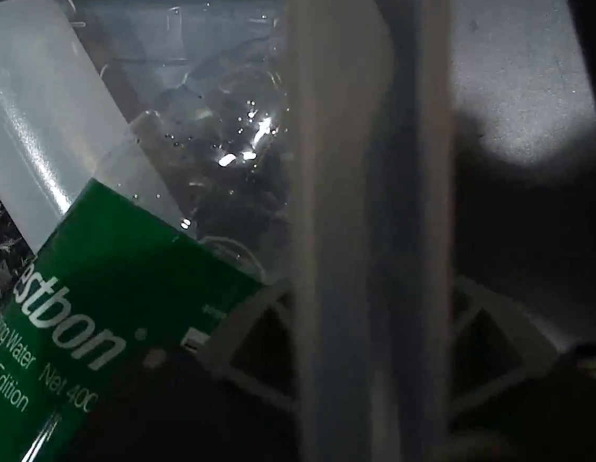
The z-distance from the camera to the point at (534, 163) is twenty centimetres.
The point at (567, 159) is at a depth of nineteen centimetres.
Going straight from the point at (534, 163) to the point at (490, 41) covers five centimetres.
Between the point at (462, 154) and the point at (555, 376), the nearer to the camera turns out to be the point at (555, 376).
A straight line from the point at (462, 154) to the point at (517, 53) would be five centimetres long.
